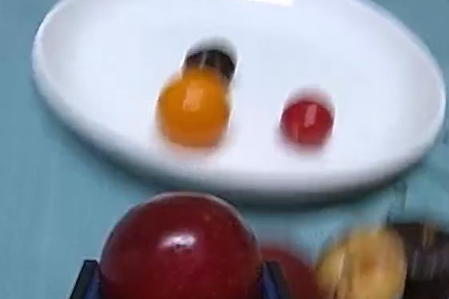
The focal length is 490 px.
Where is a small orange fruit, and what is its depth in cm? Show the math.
Location: (192, 110)
Edge pixels: (193, 67), (193, 147)
Size in pixels = 147 - 67 = 80 px
Physical size ~ 3.9 cm
Depth = focal length * physical size / size in pixels = 490 * 3.9 / 80 = 23.9 cm
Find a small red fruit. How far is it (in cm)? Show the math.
Location: (306, 121)
Edge pixels: (303, 149), (310, 95)
Size in pixels = sqrt((310 - 303)**2 + (149 - 95)**2) = 54 px
Physical size ~ 2.8 cm
Depth = focal length * physical size / size in pixels = 490 * 2.8 / 54 = 25.4 cm
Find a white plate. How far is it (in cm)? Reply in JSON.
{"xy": [379, 23], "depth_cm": 33.8}
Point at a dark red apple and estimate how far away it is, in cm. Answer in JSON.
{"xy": [179, 270], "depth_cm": 9.5}
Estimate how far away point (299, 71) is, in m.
0.32
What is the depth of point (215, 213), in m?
0.11
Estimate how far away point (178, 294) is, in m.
0.10
